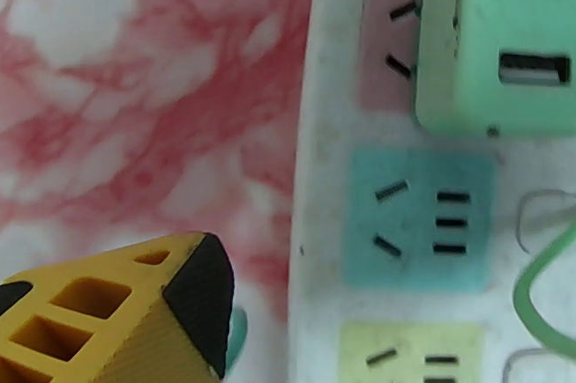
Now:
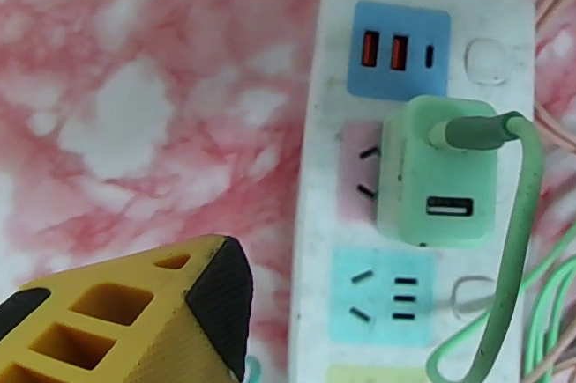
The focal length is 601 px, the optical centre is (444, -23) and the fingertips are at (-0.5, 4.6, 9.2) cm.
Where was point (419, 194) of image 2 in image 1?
[488, 46]
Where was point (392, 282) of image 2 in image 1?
[433, 198]
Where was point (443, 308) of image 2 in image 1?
[504, 236]
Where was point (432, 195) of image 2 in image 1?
[507, 50]
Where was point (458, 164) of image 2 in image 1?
out of view
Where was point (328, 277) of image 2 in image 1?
[344, 193]
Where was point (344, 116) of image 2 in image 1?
out of view
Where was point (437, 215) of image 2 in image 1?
[513, 83]
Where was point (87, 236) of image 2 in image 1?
[38, 145]
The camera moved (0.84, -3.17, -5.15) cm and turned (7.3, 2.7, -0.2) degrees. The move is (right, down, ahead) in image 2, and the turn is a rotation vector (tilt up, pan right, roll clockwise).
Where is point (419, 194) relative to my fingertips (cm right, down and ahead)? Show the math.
In image 1: (488, 46)
Lens distortion: too large to triangulate
Estimated depth ≈ 14.2 cm
Right of the camera ≈ -0.6 cm
Down from the camera ≈ 5.4 cm
From the fingertips = (right, down, depth) - fingertips = (-0.6, 5.4, 14.2) - (-0.5, 4.6, 9.2) = (-0.1, 0.8, 5.0) cm
Between the fingers? no
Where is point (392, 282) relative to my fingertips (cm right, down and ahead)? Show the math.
In image 1: (433, 198)
Lens distortion: too large to triangulate
Estimated depth ≈ 17.2 cm
Right of the camera ≈ -1.7 cm
Down from the camera ≈ 9.7 cm
From the fingertips = (right, down, depth) - fingertips = (-1.7, 9.7, 17.2) - (-0.5, 4.6, 9.2) = (-1.2, 5.1, 8.0) cm
Between the fingers? no
